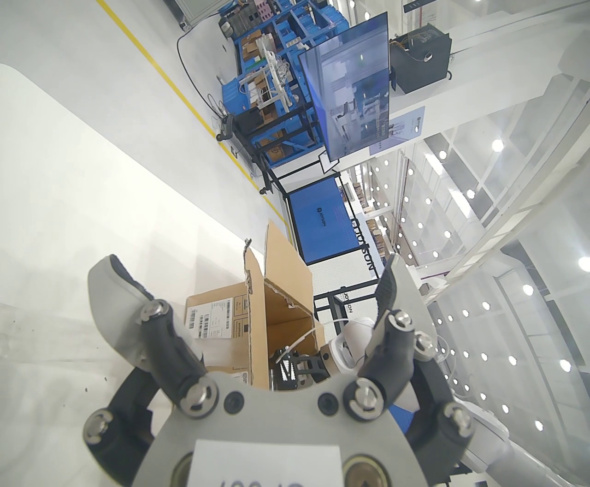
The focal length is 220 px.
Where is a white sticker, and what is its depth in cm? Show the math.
Position in the image: (209, 320)
Opposite edges: (209, 303), (209, 337)
Apparent size = 337 - 303 = 34 px
True size: about 5.5 cm
Distance = focal length * true size / apparent size = 220 * 5.5 / 34 = 35.6 cm
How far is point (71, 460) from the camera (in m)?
0.188
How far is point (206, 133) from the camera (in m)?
2.102
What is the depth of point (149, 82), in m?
1.531
